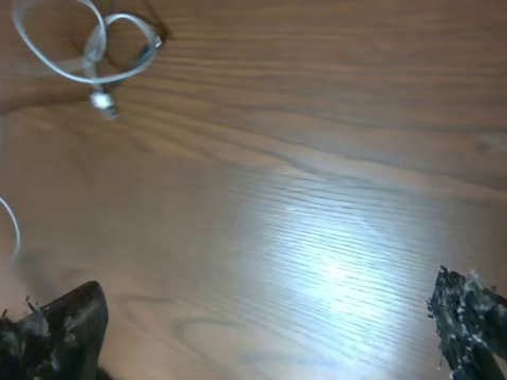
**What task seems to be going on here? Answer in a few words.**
Possibly reaching for a cable

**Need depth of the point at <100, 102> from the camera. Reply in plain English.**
The depth is 14.2 inches.

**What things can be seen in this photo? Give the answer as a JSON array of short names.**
["wooden table", "white cable", "left gripper finger", "right gripper finger"]

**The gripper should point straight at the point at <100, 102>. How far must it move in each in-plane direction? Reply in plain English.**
Approximately 6.7 inches left and 0.2 inches up.

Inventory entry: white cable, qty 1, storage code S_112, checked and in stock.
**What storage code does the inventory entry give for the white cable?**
The storage code for the white cable is S_112.

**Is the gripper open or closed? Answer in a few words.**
It is open

